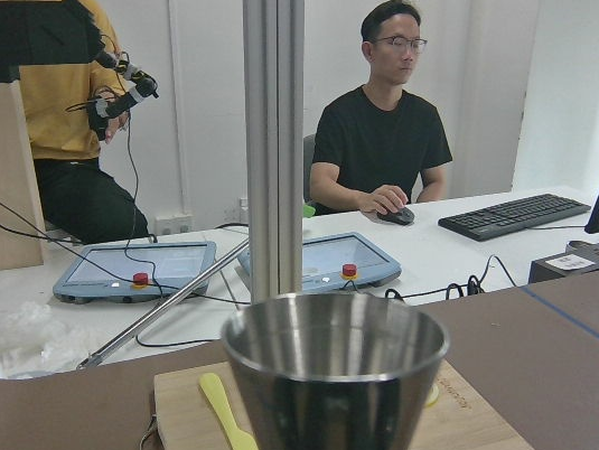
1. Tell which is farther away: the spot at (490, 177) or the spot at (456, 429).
spot at (490, 177)
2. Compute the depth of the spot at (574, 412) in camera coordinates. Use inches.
21.8
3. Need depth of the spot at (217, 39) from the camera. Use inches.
93.2
